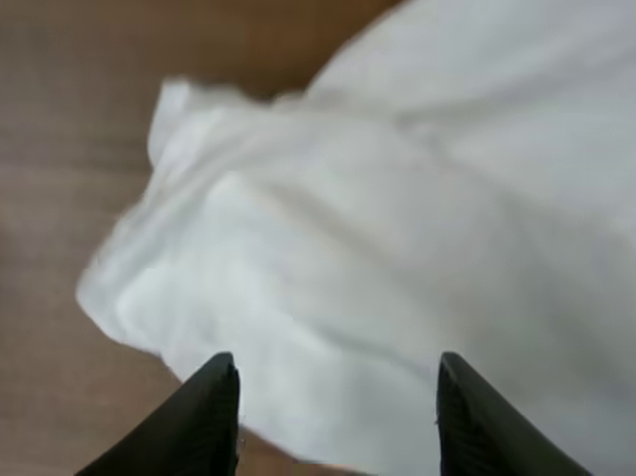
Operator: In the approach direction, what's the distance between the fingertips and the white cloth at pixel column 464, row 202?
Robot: About 0.104 m
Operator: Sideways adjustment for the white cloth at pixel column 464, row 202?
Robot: Right 0.048 m
